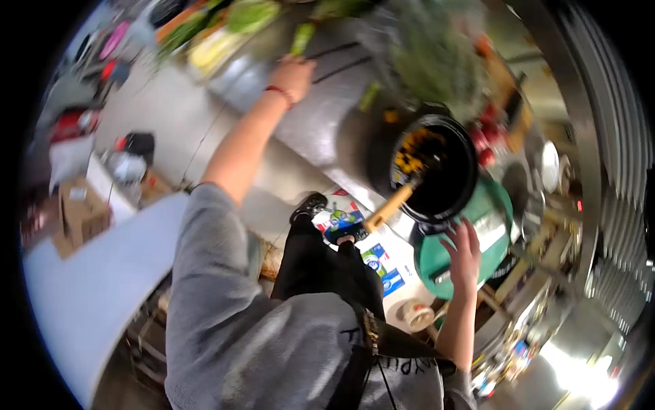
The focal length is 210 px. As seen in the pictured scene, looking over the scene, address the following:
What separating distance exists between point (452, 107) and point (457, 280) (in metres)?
0.38

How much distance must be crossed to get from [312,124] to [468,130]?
458 mm

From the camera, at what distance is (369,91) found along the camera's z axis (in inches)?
16.96

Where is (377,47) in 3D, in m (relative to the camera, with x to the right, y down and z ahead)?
(0.079, -0.374, 0.353)

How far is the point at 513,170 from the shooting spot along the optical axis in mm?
604

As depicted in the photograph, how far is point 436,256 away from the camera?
21.57 inches

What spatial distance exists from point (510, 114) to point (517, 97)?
137 mm

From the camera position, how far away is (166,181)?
1.07 meters

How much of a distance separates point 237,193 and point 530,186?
40.73 inches

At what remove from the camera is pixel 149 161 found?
1.05 m

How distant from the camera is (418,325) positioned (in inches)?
62.76

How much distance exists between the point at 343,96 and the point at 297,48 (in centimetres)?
17.0

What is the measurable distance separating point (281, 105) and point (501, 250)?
86.4 centimetres

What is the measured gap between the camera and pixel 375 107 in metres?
0.46

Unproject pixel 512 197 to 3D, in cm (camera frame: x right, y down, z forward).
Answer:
(70.7, -7.7, 65.2)

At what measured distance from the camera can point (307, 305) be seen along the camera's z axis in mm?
239

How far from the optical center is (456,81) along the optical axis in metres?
0.34

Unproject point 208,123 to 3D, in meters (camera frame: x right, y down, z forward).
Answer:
(-0.905, -0.633, 1.122)
